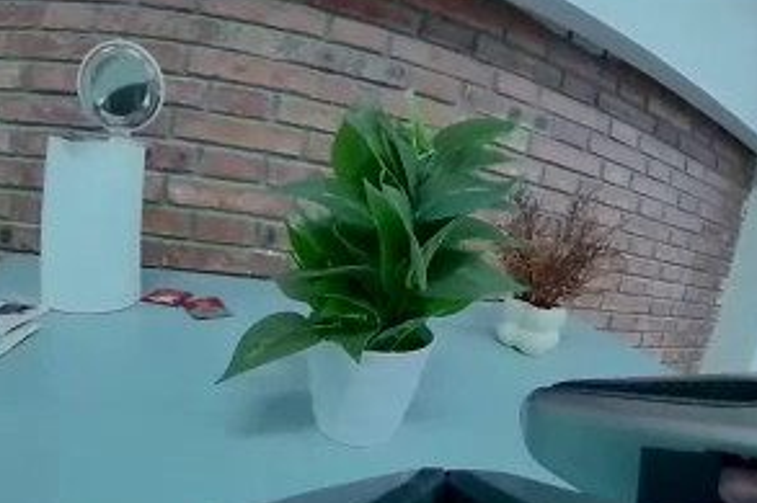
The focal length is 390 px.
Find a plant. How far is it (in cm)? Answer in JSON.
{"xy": [388, 238], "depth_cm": 22.9}
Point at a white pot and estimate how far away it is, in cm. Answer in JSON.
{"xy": [360, 403], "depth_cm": 28.6}
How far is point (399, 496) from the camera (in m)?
0.089
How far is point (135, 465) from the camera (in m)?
0.213
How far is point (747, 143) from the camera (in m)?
1.085
